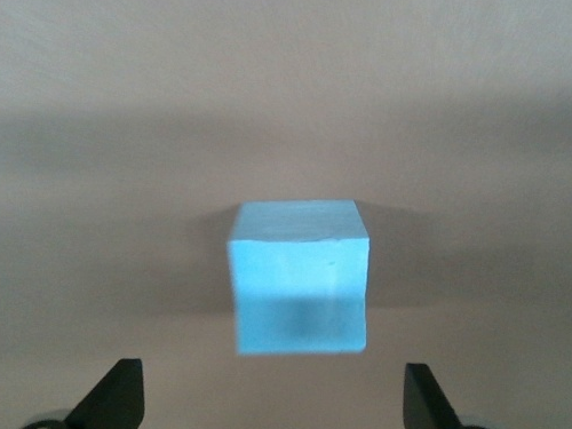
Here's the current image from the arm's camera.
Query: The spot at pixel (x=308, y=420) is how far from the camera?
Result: It's roughly 28.7 centimetres from the lens.
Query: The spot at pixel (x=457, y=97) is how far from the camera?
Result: It's roughly 22.1 centimetres from the lens.
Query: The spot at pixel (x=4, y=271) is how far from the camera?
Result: It's roughly 26.1 centimetres from the lens.
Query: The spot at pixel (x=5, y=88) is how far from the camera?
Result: It's roughly 22.8 centimetres from the lens.
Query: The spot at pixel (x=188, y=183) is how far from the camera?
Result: It's roughly 24.0 centimetres from the lens.
